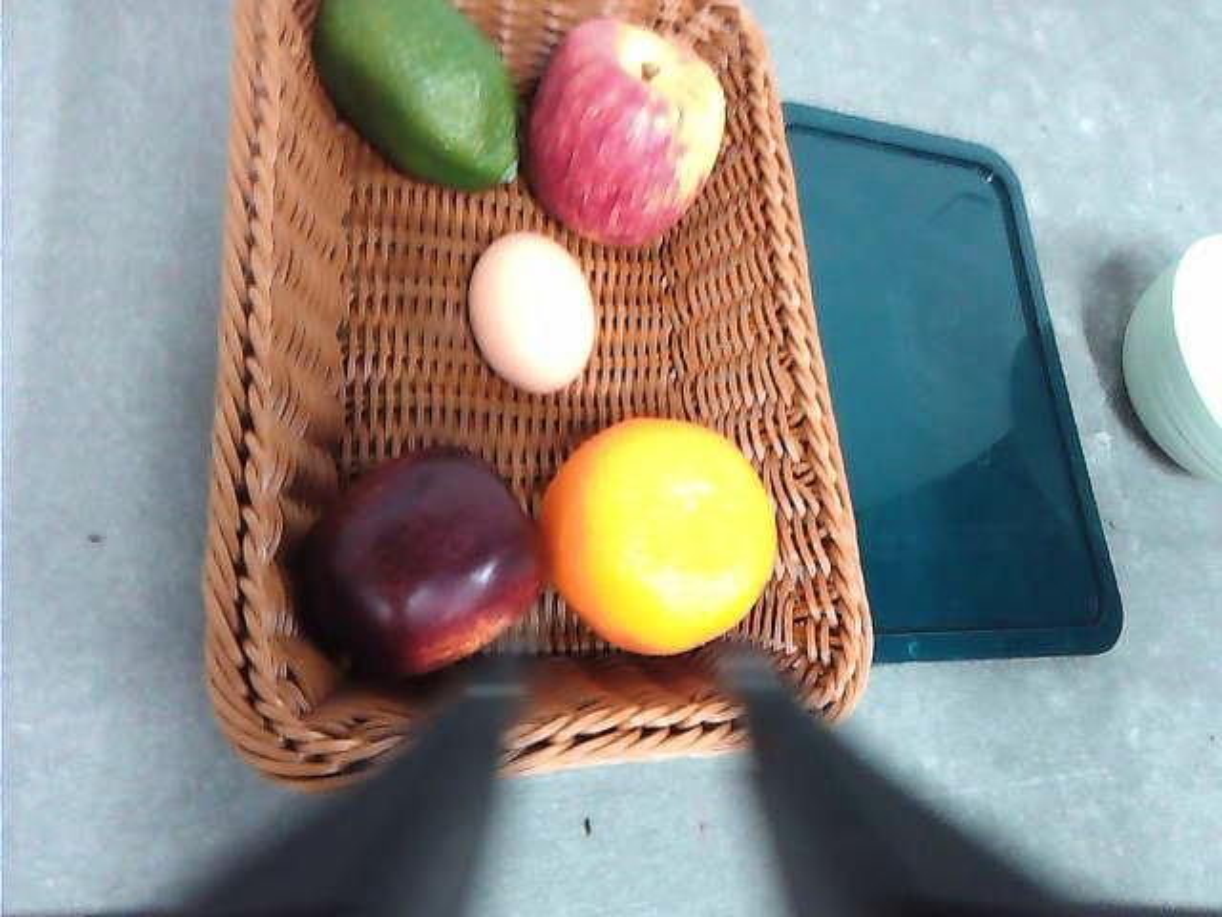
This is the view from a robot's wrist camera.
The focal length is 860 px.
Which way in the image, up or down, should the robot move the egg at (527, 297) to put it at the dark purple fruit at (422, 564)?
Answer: Down.
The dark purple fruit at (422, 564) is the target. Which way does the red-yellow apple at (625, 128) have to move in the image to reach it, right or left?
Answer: Left.
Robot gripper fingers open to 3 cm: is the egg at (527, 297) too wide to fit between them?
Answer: Yes.
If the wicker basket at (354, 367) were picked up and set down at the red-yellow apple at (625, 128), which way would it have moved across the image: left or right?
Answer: Right.
